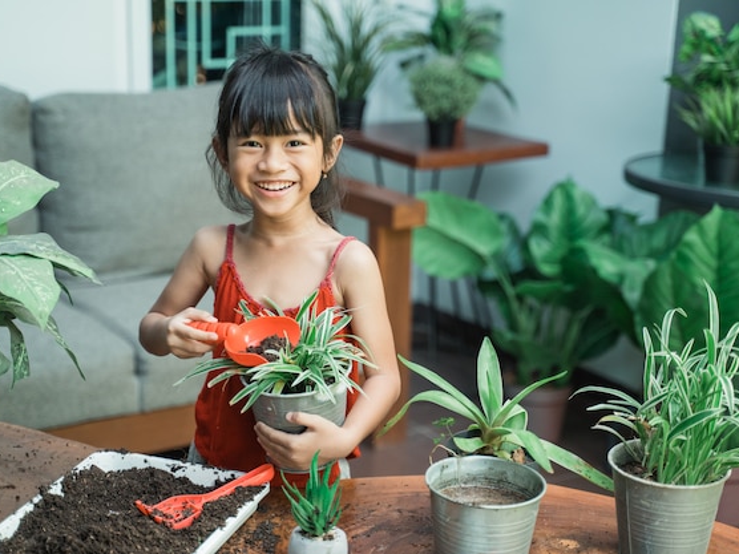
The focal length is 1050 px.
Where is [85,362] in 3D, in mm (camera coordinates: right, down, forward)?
(-675, 202, 2484)

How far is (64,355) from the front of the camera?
247cm

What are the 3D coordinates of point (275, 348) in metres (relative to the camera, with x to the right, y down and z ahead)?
(-0.12, 0.09, 1.30)

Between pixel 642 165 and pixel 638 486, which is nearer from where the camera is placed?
pixel 638 486

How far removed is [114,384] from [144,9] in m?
1.39

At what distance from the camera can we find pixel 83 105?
2959 mm

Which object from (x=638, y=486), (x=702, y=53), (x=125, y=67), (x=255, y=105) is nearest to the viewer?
(x=638, y=486)

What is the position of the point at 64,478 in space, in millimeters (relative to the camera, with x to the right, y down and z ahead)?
(-390, 258, 1336)

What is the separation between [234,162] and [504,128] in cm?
254

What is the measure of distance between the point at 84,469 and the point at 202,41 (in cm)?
244

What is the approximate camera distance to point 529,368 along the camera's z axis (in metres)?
3.22

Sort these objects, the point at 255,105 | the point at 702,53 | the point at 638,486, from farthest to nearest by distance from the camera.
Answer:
the point at 702,53 → the point at 255,105 → the point at 638,486

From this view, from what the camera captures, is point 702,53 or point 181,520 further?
point 702,53

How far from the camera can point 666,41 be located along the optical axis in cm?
324

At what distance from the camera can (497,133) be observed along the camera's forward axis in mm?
3784

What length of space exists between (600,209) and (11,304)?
2.06 metres

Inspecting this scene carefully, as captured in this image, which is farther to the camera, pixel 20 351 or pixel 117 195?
pixel 117 195

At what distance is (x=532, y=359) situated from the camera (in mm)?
3198

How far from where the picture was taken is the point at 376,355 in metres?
1.52

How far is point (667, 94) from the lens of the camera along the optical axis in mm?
3268

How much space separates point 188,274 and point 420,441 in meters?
1.68

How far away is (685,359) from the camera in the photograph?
1279 mm

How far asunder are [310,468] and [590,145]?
2.50 m
